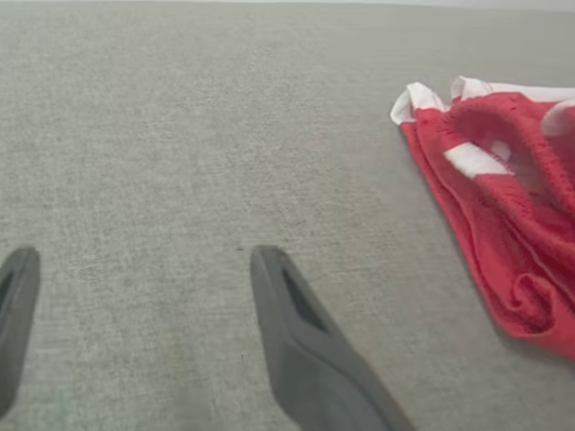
Depth estimate for the surface at 535,323, please.
A. 107mm B. 201mm
Answer: B.
What's the depth to the surface at 392,281?
A. 202mm B. 136mm
Answer: A.
Estimate how far from the lens the surface at 410,382 is.
A. 347mm B. 173mm
Answer: B.
Please verify whether the lens is less than 100mm from the surface at 256,169.
A. No B. Yes
Answer: A.
